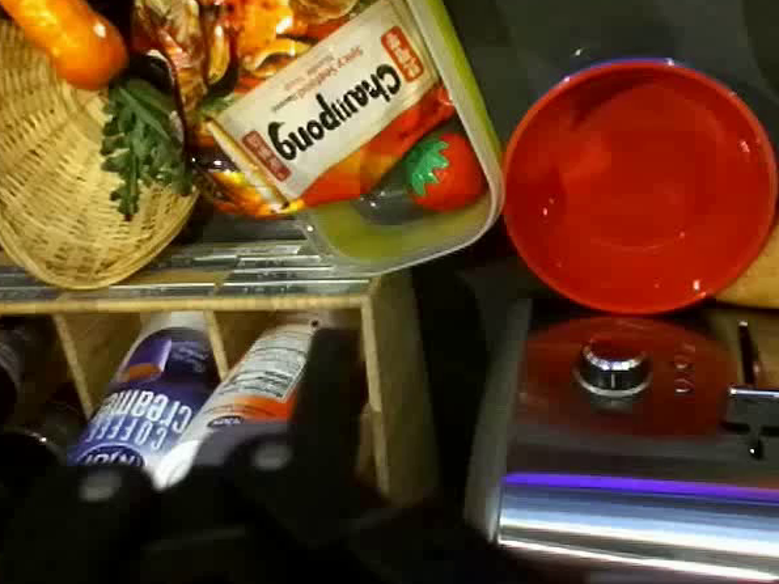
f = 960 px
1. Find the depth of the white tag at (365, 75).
48.8 centimetres
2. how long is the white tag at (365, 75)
11.1 centimetres
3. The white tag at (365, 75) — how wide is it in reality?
5.3 centimetres
